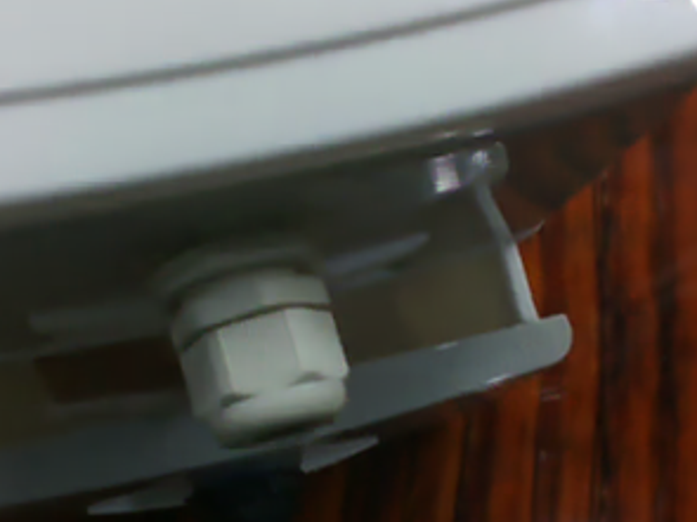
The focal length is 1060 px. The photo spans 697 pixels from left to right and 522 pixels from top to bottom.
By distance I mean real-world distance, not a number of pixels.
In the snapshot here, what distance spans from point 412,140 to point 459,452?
20.1 cm

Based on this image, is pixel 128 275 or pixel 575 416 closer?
pixel 128 275

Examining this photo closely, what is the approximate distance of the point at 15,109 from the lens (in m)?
0.158

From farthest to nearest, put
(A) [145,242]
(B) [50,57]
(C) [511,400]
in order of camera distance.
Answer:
(C) [511,400], (A) [145,242], (B) [50,57]

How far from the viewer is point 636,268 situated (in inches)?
15.03

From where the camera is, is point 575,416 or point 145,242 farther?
point 575,416

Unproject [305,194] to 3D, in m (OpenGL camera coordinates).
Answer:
(-0.007, 0.011, -0.181)

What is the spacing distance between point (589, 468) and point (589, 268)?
0.070 metres

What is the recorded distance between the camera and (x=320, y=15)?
0.555 ft

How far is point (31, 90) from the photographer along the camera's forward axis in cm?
15.8

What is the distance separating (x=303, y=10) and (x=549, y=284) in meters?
0.225

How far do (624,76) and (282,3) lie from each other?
0.187ft

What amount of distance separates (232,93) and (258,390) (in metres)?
0.053

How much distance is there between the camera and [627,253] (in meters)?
0.383

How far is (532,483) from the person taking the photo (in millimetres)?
355

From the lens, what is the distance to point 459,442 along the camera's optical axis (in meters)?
0.355

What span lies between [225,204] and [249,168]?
1.2cm

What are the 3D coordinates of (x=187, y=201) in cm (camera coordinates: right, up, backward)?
(-2.6, 0.9, -16.9)

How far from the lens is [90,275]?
7.71 inches

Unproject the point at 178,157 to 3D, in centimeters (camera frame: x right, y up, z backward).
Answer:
(-2.6, 1.6, -16.1)

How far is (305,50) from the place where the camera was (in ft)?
0.550

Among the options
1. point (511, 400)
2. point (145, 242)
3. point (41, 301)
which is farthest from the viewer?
point (511, 400)

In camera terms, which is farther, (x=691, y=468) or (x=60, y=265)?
(x=691, y=468)
